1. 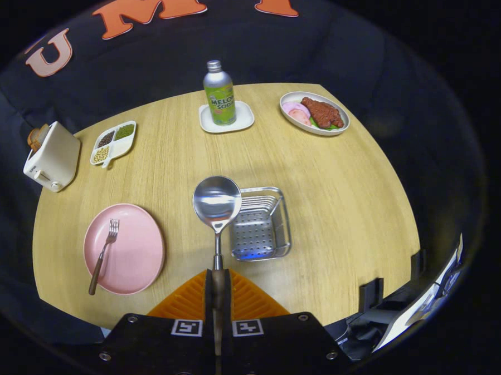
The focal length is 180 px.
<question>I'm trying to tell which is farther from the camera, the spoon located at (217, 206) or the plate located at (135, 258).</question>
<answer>the plate</answer>
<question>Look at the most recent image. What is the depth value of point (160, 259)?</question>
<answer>around 10.7 inches</answer>
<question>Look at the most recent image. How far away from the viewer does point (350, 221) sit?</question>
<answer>around 12.4 inches</answer>
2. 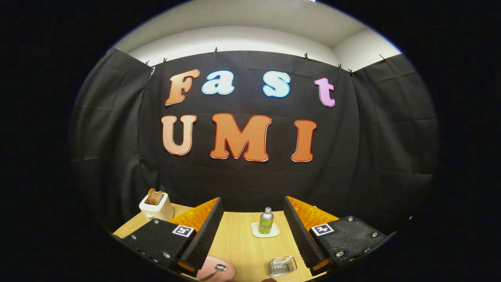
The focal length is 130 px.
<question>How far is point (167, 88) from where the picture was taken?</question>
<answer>around 29.5 inches</answer>
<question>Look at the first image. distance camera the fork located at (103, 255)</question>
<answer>around 10.5 inches</answer>
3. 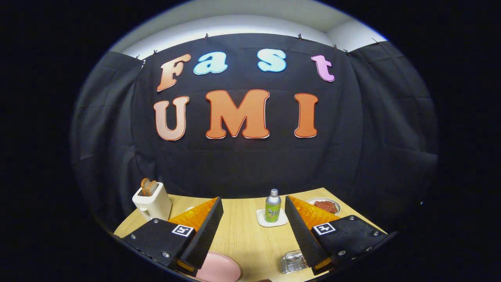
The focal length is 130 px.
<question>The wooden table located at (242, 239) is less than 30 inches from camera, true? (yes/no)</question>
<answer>yes</answer>
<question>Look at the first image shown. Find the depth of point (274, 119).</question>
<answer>around 18.0 inches</answer>
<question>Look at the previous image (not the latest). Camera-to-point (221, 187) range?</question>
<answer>around 32.6 inches</answer>
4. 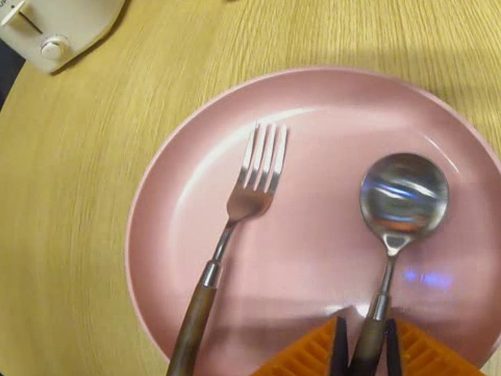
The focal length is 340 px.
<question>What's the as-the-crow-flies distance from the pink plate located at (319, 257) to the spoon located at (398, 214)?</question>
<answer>around 2.1 inches</answer>
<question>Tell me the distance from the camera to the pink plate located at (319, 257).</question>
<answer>around 7.1 inches</answer>
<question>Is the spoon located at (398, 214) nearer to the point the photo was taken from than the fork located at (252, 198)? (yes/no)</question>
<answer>yes</answer>
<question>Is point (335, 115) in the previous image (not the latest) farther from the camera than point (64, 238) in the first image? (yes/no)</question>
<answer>yes</answer>
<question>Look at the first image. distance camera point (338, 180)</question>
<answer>around 14.2 inches</answer>
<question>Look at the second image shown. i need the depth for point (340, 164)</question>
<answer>around 32.4 inches</answer>
